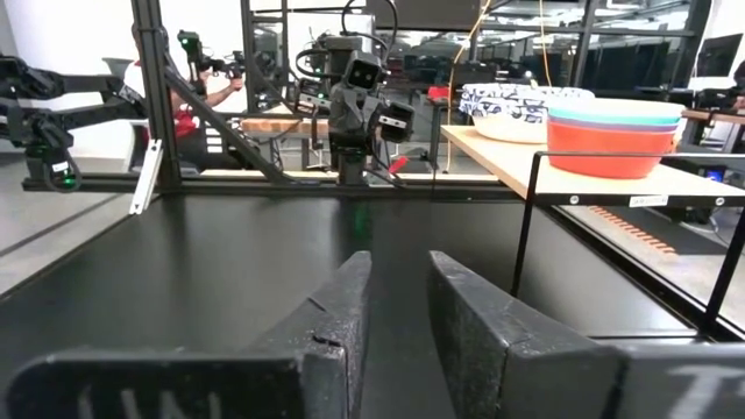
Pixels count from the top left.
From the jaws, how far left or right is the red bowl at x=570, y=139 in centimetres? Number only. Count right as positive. 18.1
